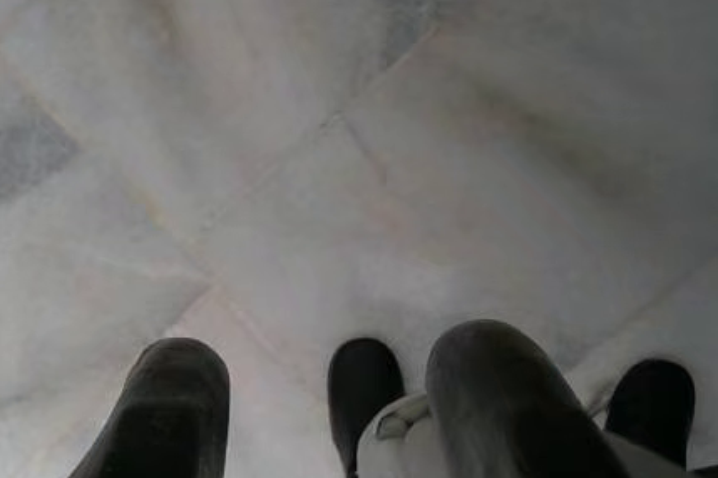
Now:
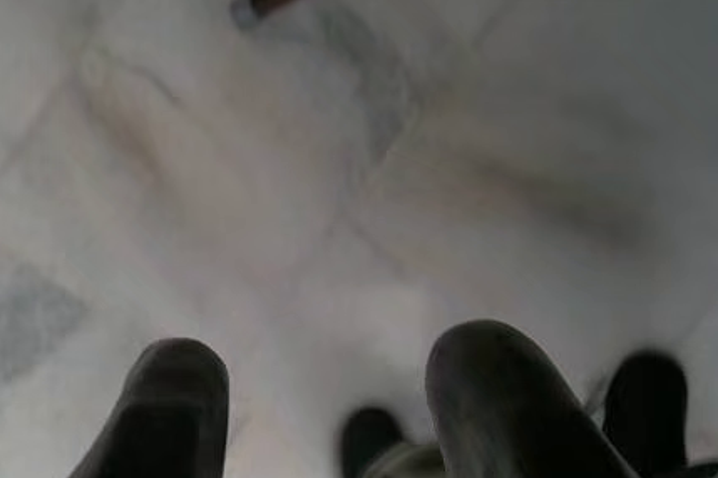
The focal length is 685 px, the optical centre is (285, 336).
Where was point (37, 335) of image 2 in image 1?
[25, 166]
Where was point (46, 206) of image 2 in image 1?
[61, 45]
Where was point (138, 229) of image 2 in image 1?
[142, 85]
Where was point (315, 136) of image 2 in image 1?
[331, 30]
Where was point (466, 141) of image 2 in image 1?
[476, 65]
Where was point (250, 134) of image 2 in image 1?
[269, 16]
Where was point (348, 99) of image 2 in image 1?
[371, 1]
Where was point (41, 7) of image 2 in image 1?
out of view
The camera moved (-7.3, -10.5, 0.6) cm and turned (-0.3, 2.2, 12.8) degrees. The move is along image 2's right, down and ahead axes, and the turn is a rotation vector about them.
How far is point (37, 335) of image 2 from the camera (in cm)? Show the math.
In image 1: (25, 166)
Lens distortion: small
With the camera's turn undone = (25, 166) rotated by (0.3, -2.2, -12.8) degrees = (-38, 225)
Disparity in y = 225 − 335 = -110 px
Pixels from centre = 225 − 336 = -111 px
Depth = (focal length × move down − pixels from centre × move ahead) / disparity = (685 × (-10.5) − (-111) × 0.6) / (-110) = (-7192.5 − (-66.6)) / (-110) = -7125.9 / (-110) = 64.8 cm
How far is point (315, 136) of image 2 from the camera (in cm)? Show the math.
In image 1: (331, 30)
Lens distortion: small
With the camera's turn undone = (331, 30) rotated by (0.3, -2.2, -12.8) degrees = (235, 26)
Disparity in y = 26 − 136 = -110 px
Pixels from centre = 26 − 336 = -310 px
Depth = (focal length × move down − pixels from centre × move ahead) / disparity = (685 × (-10.5) − (-310) × 0.6) / (-110) = (-7192.5 − (-186)) / (-110) = -7006.5 / (-110) = 63.7 cm
